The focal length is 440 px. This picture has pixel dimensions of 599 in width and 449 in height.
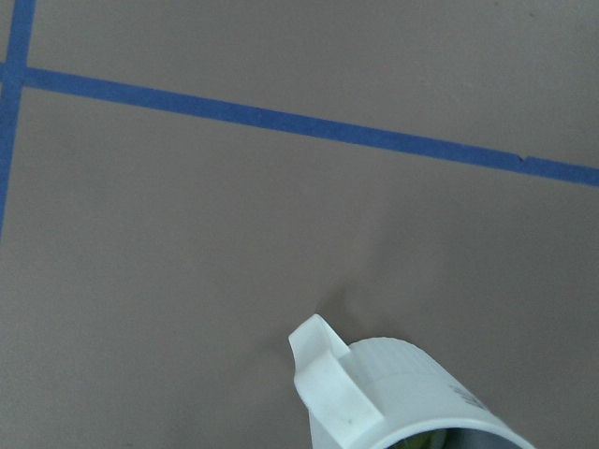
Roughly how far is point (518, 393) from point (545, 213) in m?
0.101

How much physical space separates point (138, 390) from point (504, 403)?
200 mm

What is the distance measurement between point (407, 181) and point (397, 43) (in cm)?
7.2

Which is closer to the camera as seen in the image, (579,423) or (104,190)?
(104,190)

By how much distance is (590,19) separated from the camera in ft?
0.768

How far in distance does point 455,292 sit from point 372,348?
0.059 meters

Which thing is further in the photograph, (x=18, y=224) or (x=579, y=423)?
(x=579, y=423)

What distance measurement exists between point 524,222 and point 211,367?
0.612 ft

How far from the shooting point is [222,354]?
23.1 cm

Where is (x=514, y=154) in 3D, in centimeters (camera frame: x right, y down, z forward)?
(11.6, -3.9, 23.5)

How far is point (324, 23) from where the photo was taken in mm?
224

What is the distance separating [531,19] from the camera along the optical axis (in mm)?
232

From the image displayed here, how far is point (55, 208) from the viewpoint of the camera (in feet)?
0.724

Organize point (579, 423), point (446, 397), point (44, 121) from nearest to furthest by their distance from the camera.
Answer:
point (446, 397), point (44, 121), point (579, 423)

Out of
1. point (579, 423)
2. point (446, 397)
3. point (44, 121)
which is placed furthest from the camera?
point (579, 423)

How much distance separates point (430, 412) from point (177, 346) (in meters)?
0.135

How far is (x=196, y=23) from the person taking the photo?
0.722 feet

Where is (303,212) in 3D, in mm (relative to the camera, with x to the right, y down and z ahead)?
(2, -8, 229)

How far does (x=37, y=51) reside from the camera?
0.215 metres

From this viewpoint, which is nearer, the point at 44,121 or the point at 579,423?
the point at 44,121

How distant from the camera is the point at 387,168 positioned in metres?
0.231

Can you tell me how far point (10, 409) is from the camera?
0.739 ft

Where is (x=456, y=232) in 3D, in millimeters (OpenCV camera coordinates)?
(84, 3, 236)
